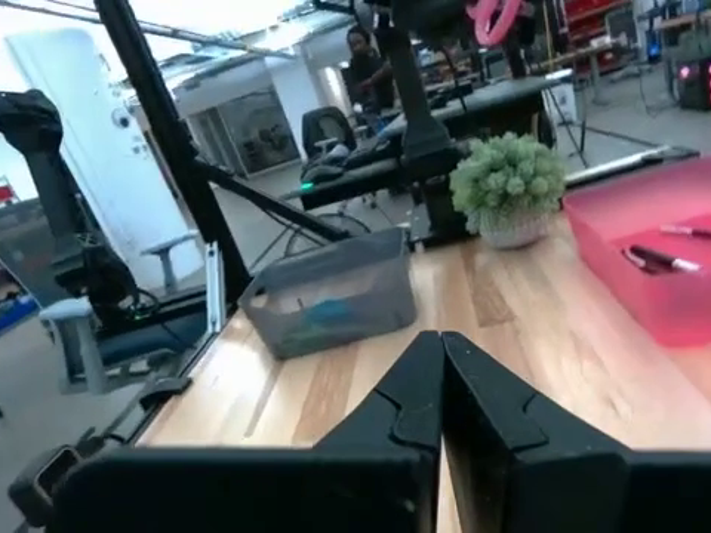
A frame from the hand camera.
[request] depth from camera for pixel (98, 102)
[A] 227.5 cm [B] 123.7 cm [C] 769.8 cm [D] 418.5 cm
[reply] D
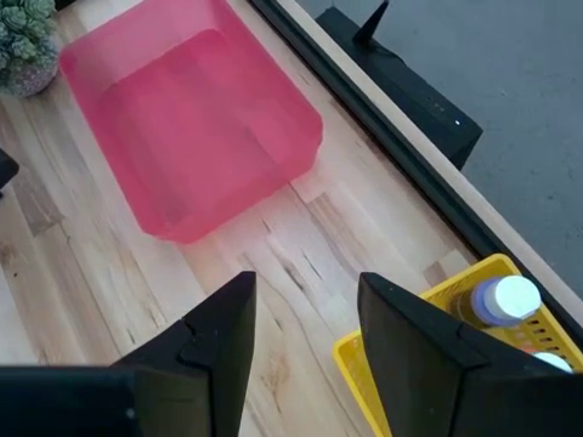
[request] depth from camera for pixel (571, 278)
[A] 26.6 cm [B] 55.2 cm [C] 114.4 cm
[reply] C
